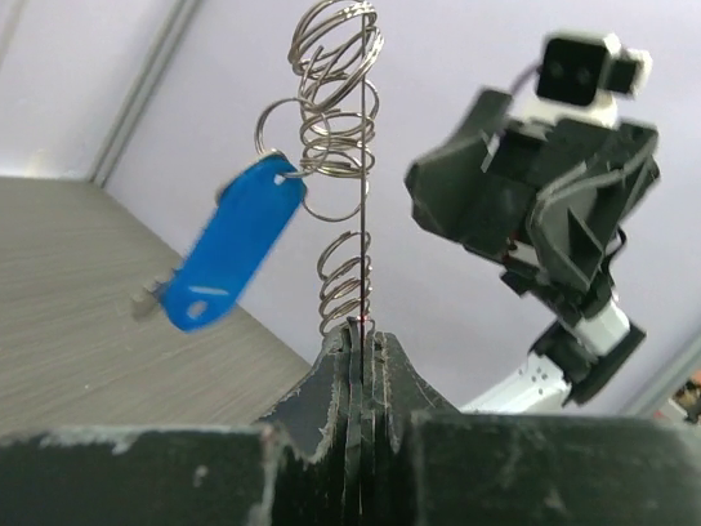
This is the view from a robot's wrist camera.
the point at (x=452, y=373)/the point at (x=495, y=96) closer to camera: point at (x=495, y=96)
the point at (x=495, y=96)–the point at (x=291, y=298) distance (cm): 65
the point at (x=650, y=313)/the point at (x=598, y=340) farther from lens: point at (x=650, y=313)
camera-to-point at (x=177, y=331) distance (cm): 73
